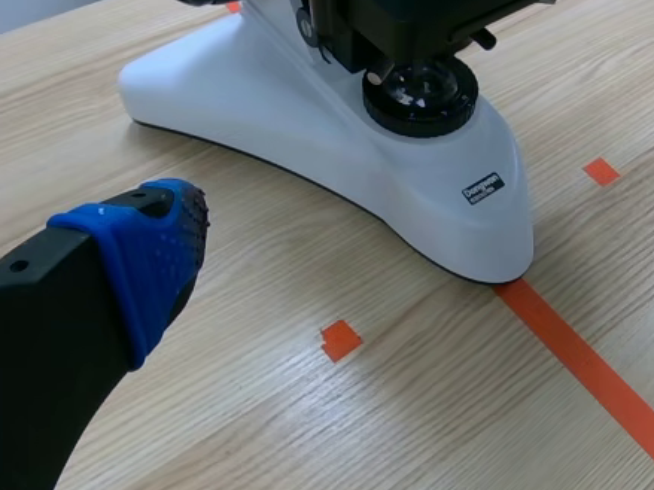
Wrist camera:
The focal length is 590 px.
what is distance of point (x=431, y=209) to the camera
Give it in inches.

12

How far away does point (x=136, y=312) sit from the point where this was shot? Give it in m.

0.10

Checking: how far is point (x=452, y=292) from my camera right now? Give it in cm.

34

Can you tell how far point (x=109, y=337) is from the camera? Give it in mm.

95

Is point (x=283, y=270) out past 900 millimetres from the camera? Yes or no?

No.

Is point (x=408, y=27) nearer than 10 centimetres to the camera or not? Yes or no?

No.

